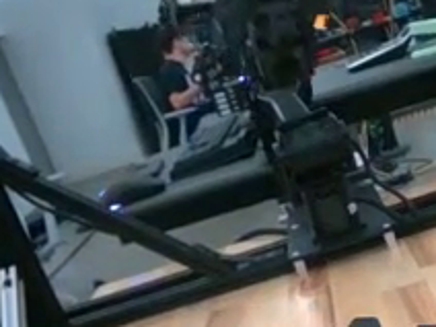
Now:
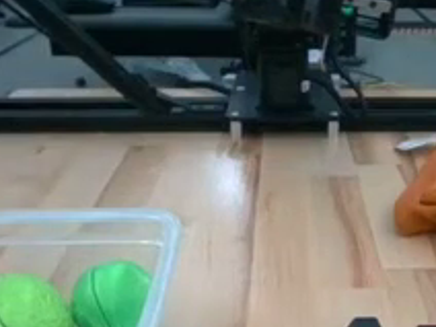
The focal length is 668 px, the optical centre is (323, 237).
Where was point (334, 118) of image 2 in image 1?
[387, 229]
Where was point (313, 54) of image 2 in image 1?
[351, 176]
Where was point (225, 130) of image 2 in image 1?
[291, 271]
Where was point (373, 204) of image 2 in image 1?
out of view
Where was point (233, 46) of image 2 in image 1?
[278, 186]
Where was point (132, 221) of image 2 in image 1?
out of view
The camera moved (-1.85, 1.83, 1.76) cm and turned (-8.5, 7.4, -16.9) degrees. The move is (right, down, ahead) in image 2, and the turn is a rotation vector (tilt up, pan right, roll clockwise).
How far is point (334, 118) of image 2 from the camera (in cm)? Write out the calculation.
Match in image 1: (387, 229)
Lens distortion: small
Without the rotation = (387, 229) rotated by (8.5, -7.4, 16.9) degrees = (316, 137)
Disparity in y = 137 − 118 = 19 px
Pixels from centre = 137 − 237 = -100 px
Depth = (focal length × move down − pixels from centre × move ahead) ÷ disparity = (668 × 1.83 − (-100) × 1.76) ÷ 19 = (1222.44 − (-176)) ÷ 19 = 1398.44 ÷ 19 = 73.6 cm
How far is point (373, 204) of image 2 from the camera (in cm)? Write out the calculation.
Match in image 1: out of view, so can't triangulate
Estimated depth ≈ 57.8 cm
